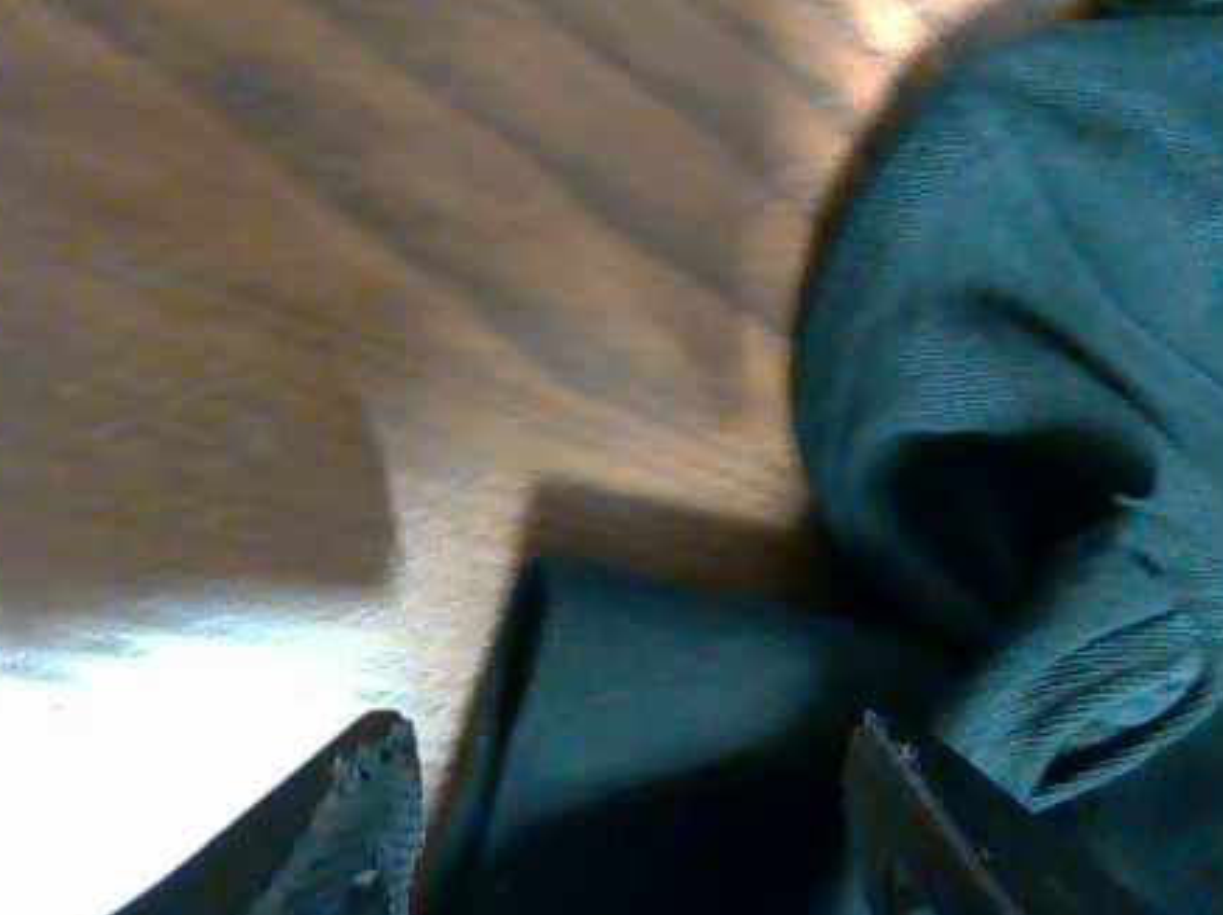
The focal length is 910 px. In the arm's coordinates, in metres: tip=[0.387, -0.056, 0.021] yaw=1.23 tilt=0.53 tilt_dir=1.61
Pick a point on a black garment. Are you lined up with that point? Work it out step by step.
Black garment: at (1162, 387)
Going straight down, the gripper lands at: (526, 641)
Offset right in the image ≈ 0.111 m
Offset up in the image ≈ 0.026 m
Image right, in the arm's axes = (cos(yaw), sin(yaw)) = (cos(1.23), sin(1.23)) = (0.334, 0.942)
Image up, in the arm's axes = (-sin(yaw), cos(yaw)) = (-0.942, 0.334)
Move = offset right × image right + offset up × image up = 0.111 × (0.334, 0.942) + 0.026 × (-0.942, 0.334) = (0.013, 0.113) m
Target = tip + move = (0.387, -0.056) + (0.013, 0.113) = (0.400, 0.057) m
Length of the move = √(0.013² + 0.113²) = 0.114 m
Lined up (within 0.02 m)? 0.114 ≥ 0.02, so no
